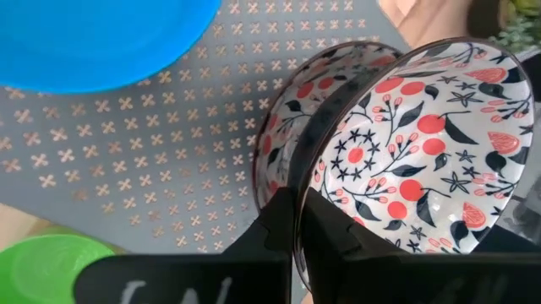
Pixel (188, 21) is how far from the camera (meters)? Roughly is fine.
0.12 m

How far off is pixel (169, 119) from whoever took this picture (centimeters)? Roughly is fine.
16 cm

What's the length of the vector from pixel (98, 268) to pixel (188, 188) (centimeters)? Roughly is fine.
14 cm

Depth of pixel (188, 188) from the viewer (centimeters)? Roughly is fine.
17 cm

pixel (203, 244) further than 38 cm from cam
no

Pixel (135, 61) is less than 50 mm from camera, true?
no

